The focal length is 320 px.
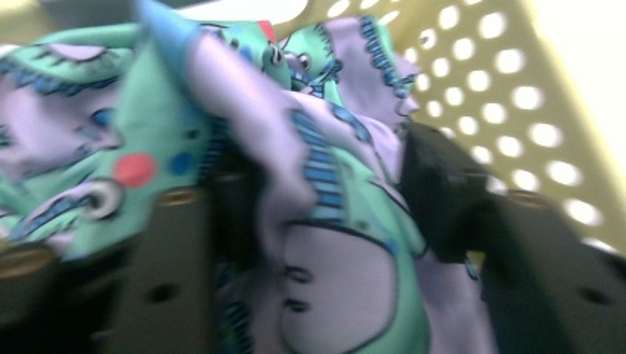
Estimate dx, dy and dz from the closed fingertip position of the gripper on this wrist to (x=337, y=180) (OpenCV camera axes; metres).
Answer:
(0.001, 0.006, -0.028)

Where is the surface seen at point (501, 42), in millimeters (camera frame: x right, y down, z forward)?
(80, -58, 135)

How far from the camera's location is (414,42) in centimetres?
18.1

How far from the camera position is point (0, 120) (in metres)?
0.109

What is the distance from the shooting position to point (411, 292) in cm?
7.6

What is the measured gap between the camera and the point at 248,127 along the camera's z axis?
0.079 metres

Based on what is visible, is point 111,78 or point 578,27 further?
point 578,27

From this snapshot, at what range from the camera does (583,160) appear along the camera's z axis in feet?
0.378

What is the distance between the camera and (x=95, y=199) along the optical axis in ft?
0.260

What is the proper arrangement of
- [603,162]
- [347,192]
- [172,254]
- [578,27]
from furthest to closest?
1. [578,27]
2. [603,162]
3. [347,192]
4. [172,254]

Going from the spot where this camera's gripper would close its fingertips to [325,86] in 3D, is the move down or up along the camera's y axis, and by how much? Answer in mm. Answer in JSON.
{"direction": "up", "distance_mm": 40}

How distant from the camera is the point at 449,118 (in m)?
0.167

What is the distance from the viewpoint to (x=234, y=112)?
8.0cm

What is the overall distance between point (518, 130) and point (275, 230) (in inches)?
4.57

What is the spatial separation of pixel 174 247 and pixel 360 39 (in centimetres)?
14.0

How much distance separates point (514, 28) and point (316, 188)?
0.115 m

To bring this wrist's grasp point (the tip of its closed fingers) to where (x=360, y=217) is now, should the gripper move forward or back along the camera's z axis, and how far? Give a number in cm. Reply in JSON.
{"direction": "back", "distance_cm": 2.9}

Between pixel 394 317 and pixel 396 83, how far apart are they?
0.387ft

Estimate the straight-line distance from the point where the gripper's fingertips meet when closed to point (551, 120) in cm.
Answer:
9.1

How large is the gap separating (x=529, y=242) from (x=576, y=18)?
0.243 m

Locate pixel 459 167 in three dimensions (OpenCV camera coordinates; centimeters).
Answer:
(3.7, -0.3, 8.1)

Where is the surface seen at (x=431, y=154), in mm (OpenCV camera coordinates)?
(33, -6, 88)

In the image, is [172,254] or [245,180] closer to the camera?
[172,254]

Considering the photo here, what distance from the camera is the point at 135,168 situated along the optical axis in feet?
0.269

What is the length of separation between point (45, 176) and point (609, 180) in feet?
0.644

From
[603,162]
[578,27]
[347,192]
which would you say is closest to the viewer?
[347,192]

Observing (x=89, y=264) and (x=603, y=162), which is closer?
(x=89, y=264)
